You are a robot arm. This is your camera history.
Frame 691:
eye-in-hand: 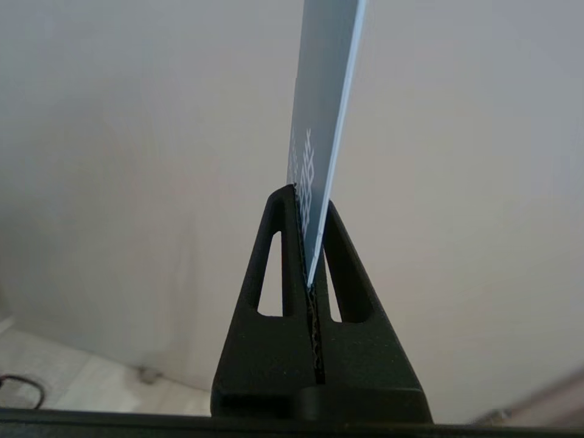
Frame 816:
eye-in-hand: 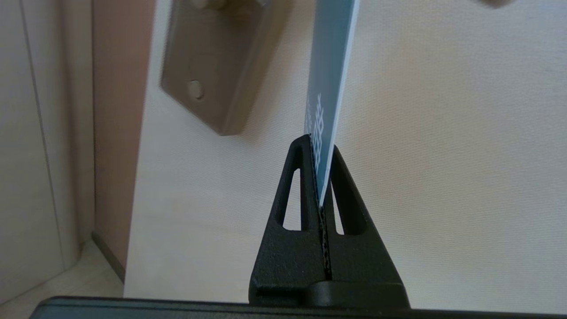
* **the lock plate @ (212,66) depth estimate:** 17.6 cm
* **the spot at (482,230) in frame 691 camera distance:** 41.7 cm
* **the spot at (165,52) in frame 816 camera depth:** 19.5 cm
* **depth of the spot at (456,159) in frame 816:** 14.3 cm
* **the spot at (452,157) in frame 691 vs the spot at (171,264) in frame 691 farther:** the spot at (171,264) in frame 691
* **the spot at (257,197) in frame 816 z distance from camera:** 23.4 cm
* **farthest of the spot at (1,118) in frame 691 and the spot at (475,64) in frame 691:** the spot at (1,118) in frame 691
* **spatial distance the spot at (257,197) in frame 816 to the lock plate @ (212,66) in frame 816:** 10.8 cm
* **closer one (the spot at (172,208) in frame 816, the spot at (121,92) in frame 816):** the spot at (172,208) in frame 816
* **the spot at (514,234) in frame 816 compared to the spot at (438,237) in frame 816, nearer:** the spot at (514,234) in frame 816
